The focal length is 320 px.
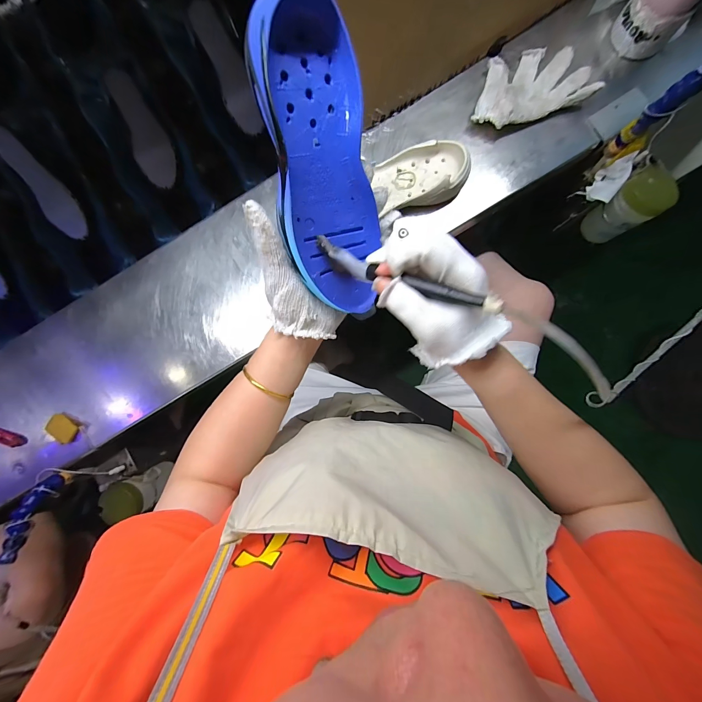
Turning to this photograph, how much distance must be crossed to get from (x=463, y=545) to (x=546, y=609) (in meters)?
0.047

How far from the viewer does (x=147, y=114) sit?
55.9 cm

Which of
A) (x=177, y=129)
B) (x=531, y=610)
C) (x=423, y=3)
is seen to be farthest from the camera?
(x=177, y=129)

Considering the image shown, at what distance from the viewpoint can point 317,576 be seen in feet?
0.641

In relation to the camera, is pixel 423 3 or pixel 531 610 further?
pixel 423 3

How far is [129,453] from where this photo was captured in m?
0.607

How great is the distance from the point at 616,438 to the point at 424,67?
133.2 cm

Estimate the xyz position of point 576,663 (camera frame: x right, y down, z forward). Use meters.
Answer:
(0.106, 0.146, 0.148)

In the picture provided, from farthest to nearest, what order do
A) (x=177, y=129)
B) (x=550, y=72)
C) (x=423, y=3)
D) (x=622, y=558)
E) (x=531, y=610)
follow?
(x=177, y=129), (x=550, y=72), (x=423, y=3), (x=622, y=558), (x=531, y=610)

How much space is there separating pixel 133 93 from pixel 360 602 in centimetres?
80.5

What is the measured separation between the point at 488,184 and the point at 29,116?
84.8 cm

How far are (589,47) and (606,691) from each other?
81.7 centimetres

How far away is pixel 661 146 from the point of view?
2.518 feet

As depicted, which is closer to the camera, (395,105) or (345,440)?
(345,440)

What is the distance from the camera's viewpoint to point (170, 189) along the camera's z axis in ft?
1.904

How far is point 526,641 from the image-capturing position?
16.1 centimetres

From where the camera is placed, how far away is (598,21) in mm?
506

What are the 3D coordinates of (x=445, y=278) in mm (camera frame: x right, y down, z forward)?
(72, -55, 240)

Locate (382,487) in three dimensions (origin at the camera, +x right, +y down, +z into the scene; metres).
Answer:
(0.022, 0.099, 0.228)

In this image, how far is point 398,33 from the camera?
16.12 inches

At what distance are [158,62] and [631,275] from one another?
1.443 meters

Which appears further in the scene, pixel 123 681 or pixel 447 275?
pixel 447 275

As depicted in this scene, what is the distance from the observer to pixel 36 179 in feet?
1.855
